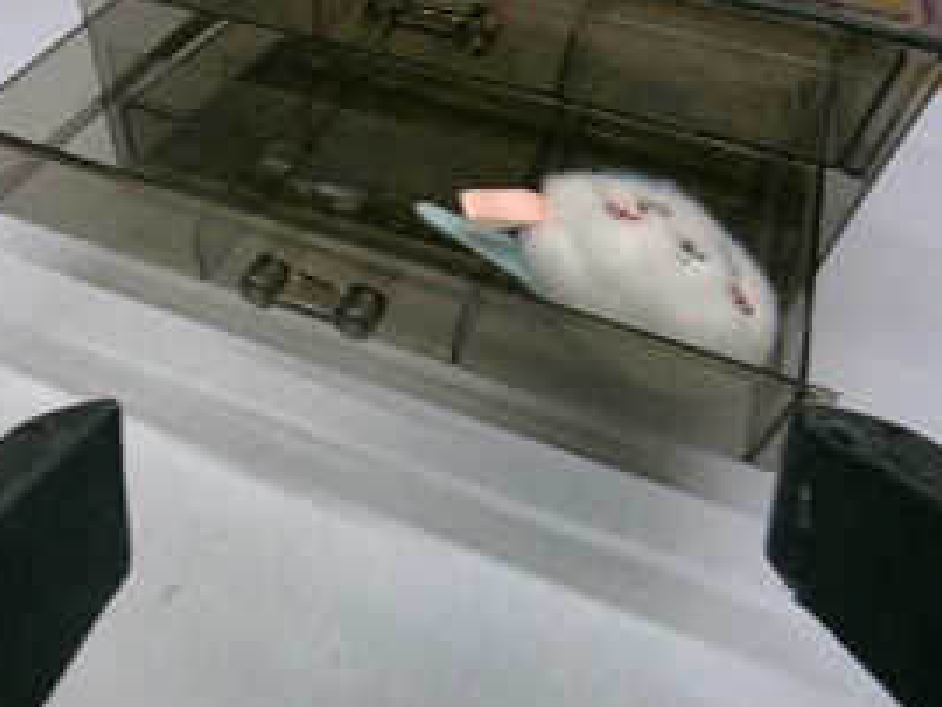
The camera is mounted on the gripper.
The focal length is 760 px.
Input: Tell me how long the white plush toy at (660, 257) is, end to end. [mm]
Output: 75
